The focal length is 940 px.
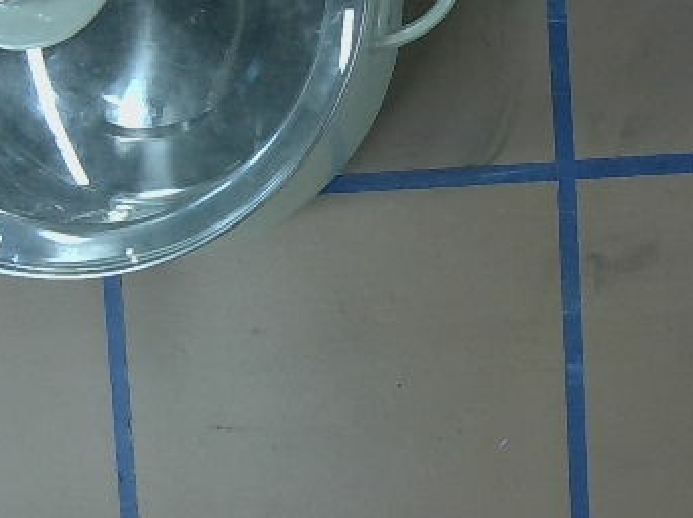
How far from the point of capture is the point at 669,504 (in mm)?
495

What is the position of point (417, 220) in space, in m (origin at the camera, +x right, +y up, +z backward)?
(0.037, 0.020, -0.492)

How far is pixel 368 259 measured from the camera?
0.50 m

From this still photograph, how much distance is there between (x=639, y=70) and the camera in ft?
1.52

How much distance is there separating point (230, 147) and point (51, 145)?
8.3cm

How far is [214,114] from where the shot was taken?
0.43m

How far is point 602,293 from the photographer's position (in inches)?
19.03

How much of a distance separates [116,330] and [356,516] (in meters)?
0.16

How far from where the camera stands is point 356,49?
1.158ft

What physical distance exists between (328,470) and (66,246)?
206 mm

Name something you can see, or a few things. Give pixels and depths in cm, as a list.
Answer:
- lid (169, 51): 43.5 cm

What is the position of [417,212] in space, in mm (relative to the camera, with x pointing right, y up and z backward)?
(37, 24, -491)

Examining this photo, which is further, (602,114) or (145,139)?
(602,114)

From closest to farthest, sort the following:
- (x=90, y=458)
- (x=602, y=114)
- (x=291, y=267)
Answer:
(x=602, y=114) < (x=291, y=267) < (x=90, y=458)

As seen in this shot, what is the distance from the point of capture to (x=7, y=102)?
1.429ft

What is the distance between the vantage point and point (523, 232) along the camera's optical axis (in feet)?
1.59

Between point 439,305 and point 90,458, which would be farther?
point 90,458

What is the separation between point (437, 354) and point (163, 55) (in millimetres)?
207
